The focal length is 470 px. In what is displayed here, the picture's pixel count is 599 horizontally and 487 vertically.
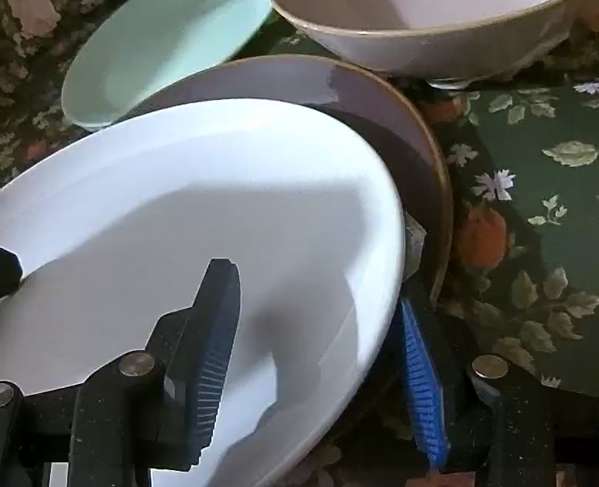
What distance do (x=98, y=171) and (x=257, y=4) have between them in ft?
0.551

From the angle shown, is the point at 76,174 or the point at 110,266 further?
the point at 76,174

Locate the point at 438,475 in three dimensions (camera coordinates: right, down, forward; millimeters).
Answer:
(38, 66, 118)

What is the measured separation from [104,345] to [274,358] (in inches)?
2.45

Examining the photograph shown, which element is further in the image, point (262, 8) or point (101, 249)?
point (262, 8)

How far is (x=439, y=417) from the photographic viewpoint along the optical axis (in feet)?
0.245

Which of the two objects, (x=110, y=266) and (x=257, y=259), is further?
(x=110, y=266)

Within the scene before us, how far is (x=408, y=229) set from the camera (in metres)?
0.126

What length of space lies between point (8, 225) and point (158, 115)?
8.8 centimetres

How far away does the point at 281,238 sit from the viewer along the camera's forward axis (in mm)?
144

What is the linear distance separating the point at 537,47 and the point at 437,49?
0.041 metres

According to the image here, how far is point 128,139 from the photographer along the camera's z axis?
191 mm

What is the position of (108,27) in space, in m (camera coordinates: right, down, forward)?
(-0.162, -0.174, 0.343)

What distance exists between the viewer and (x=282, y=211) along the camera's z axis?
0.486 ft

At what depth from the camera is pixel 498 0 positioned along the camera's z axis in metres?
0.199

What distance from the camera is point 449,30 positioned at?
128 millimetres

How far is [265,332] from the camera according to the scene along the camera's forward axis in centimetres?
12.9

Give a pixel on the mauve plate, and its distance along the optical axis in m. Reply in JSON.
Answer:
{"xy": [367, 112], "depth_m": 0.172}
